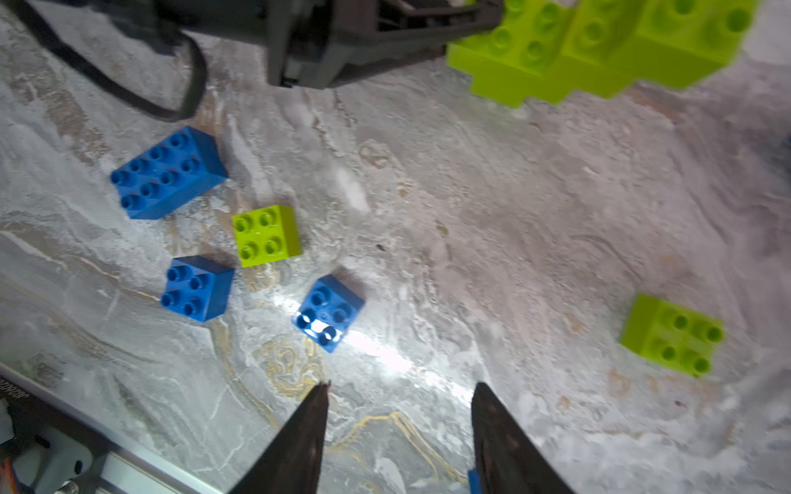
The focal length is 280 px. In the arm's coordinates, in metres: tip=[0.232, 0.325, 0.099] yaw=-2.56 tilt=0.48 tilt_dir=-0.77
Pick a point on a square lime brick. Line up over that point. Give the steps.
Square lime brick: at (671, 335)
Going straight down, the gripper lands at: (412, 324)
Offset right in the picture ≈ 0.138 m
Offset up in the picture ≈ 0.005 m, ignoring height (the point only appears below the landing spot because of the viewpoint)
Picture right, in the arm's axes = (cos(yaw), sin(yaw)) = (cos(-2.56), sin(-2.56)) = (-0.836, -0.549)
Picture up, in the arm's axes = (-sin(yaw), cos(yaw)) = (0.549, -0.836)
Move = offset right × picture right + offset up × picture up = 0.138 × (-0.836, -0.549) + 0.005 × (0.549, -0.836) = (-0.113, -0.080) m
Target = tip + move = (0.232, 0.325) + (-0.113, -0.080) = (0.119, 0.245) m
Length of the move = √((-0.113)² + (-0.080)²) = 0.138 m
Lined up already (within 0.02 m)? 0.138 ≥ 0.02, so no
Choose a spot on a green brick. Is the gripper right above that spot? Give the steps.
Green brick: at (682, 42)
Going straight down, the gripper lands at: (412, 324)
Offset right in the picture ≈ 0.092 m
Offset up in the picture ≈ 0.113 m
Picture right, in the arm's axes = (cos(yaw), sin(yaw)) = (cos(-2.56), sin(-2.56)) = (-0.836, -0.549)
Picture up, in the arm's axes = (-sin(yaw), cos(yaw)) = (0.549, -0.836)
Move = offset right × picture right + offset up × picture up = 0.092 × (-0.836, -0.549) + 0.113 × (0.549, -0.836) = (-0.015, -0.145) m
Target = tip + move = (0.232, 0.325) + (-0.015, -0.145) = (0.217, 0.180) m
Length of the move = √((-0.015)² + (-0.145)²) = 0.146 m
Lined up (within 0.02 m)? 0.146 ≥ 0.02, so no
